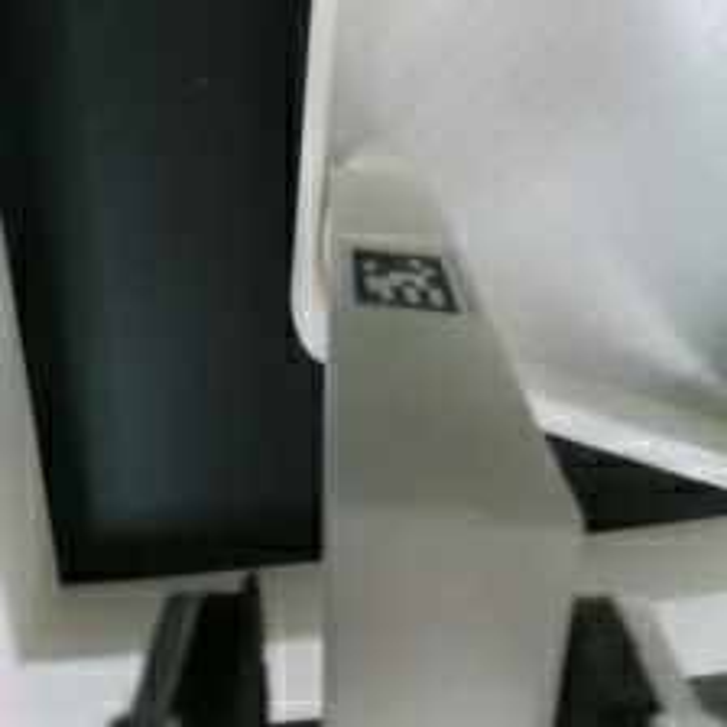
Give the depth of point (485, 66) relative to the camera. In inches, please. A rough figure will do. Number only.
7
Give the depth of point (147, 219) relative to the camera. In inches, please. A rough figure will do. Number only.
8
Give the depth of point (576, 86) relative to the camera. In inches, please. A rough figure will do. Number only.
7
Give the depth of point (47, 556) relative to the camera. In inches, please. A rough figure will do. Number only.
8
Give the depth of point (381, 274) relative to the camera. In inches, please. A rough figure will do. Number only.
4
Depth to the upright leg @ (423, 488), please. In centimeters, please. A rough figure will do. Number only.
6
